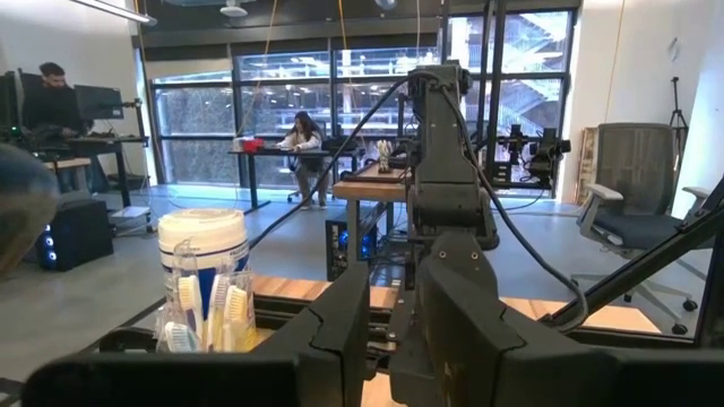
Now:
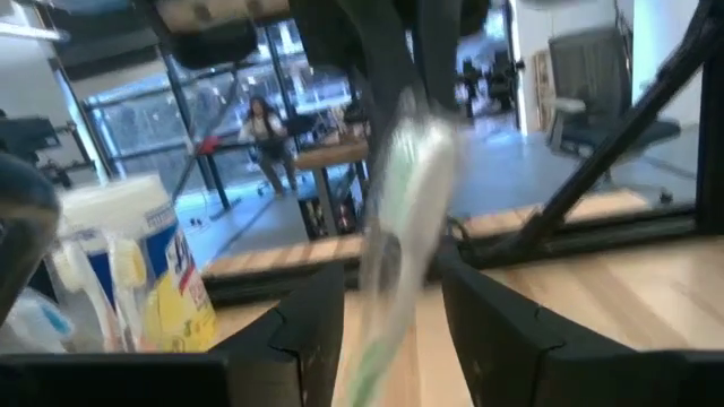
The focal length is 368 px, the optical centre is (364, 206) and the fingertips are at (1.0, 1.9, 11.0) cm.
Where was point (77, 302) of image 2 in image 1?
[185, 318]
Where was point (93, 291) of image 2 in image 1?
[197, 312]
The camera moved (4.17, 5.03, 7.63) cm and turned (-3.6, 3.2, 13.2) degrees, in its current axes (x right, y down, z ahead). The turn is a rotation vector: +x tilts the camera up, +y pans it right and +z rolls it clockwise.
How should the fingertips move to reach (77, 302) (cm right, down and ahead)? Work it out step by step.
Same point in image 1: (185, 318)
Lens distortion: small
Corrected for the turn = (185, 318) rotated by (3.6, -3.2, -13.2) degrees = (191, 336)
Disparity in x = 191 − 77 = 114 px
Pixels from centre = 191 − 364 = -173 px
Depth = (focal length × move right − pixels from centre × move ahead) ÷ disparity = (368 × 4.17 − (-173) × 7.63) ÷ 114 = (1534.56 − (-1319.99)) ÷ 114 = 2854.55 ÷ 114 = 25.0 cm
Right of the camera ≈ -19.8 cm
Down from the camera ≈ 6.6 cm
Offset = (right, down, depth) − fingertips = (-19.8, 6.6, 25.0) − (1.0, 1.9, 11.0) = (-20.8, 4.7, 14.0) cm
Between the fingers? no
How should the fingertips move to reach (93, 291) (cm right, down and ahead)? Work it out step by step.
Same point in image 1: (197, 312)
Lens distortion: small
Corrected for the turn = (197, 312) rotated by (3.6, -3.2, -13.2) degrees = (202, 328)
Disparity in x = 202 − 93 = 109 px
Pixels from centre = 202 − 364 = -162 px
Depth = (focal length × move right − pixels from centre × move ahead) ÷ disparity = (368 × 4.17 − (-162) × 7.63) ÷ 109 = (1534.56 − (-1236.06)) ÷ 109 = 2770.62 ÷ 109 = 25.4 cm
Right of the camera ≈ -19.0 cm
Down from the camera ≈ 5.9 cm
Offset = (right, down, depth) − fingertips = (-19.0, 5.9, 25.4) − (1.0, 1.9, 11.0) = (-20.0, 4.0, 14.4) cm
Between the fingers? no
